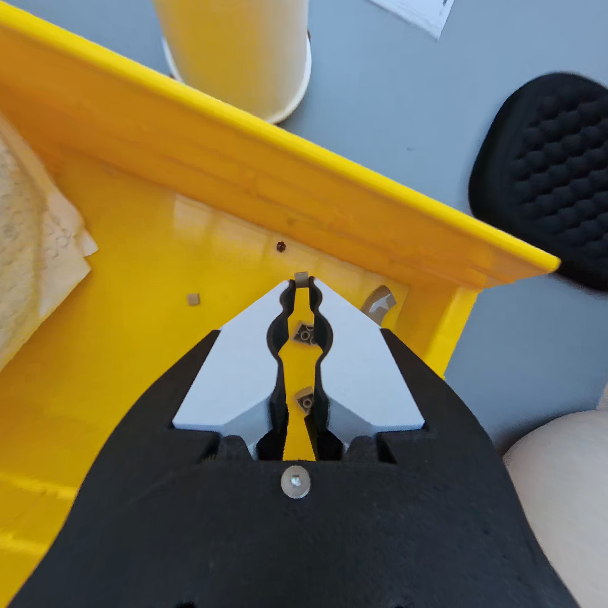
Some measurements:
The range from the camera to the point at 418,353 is 17.0 centimeters.
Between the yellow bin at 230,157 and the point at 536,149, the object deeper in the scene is the point at 536,149.
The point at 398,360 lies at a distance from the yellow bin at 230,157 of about 10.4 centimeters.
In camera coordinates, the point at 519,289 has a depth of 21.5 centimeters.
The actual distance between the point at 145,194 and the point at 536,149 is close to 28.1 centimeters.
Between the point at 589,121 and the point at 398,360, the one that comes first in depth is the point at 398,360.
